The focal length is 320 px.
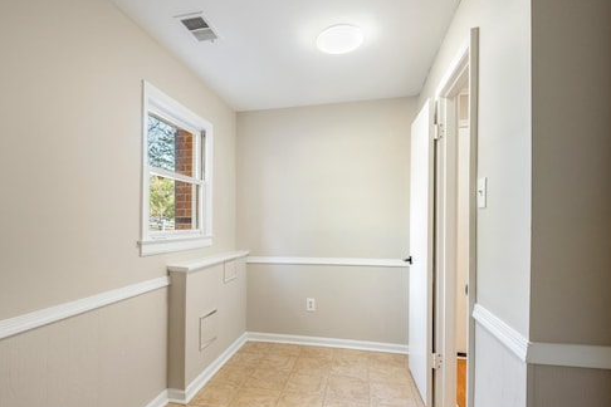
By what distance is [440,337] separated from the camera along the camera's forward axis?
2256mm

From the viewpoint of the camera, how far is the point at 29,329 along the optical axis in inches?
47.9

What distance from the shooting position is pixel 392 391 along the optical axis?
8.06 feet

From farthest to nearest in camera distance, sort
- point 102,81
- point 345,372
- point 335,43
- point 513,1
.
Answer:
point 345,372, point 335,43, point 102,81, point 513,1

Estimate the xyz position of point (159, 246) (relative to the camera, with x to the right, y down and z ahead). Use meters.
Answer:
(-0.99, 0.29, 2.10)

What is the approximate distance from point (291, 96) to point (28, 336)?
2655 mm

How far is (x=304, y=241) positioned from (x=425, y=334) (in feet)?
4.73

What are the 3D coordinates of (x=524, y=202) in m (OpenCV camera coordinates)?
(0.68, 0.00, 1.08)

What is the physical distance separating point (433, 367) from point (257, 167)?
2366 millimetres

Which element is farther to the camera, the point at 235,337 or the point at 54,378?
the point at 235,337

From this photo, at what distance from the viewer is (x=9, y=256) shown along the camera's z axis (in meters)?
1.16

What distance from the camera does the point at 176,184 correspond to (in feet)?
8.44

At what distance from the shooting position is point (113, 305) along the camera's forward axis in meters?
1.69

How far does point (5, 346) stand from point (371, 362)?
2.64m

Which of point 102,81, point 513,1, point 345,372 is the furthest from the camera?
point 345,372

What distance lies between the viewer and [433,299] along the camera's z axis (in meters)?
2.30

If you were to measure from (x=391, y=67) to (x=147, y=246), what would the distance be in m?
2.23

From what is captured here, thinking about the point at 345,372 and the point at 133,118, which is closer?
the point at 133,118

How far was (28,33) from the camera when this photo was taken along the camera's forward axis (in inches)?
48.8

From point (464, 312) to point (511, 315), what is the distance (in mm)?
2183

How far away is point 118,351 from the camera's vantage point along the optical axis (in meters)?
1.73

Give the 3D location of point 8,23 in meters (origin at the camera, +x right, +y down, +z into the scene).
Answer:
(-1.16, -0.70, 1.16)
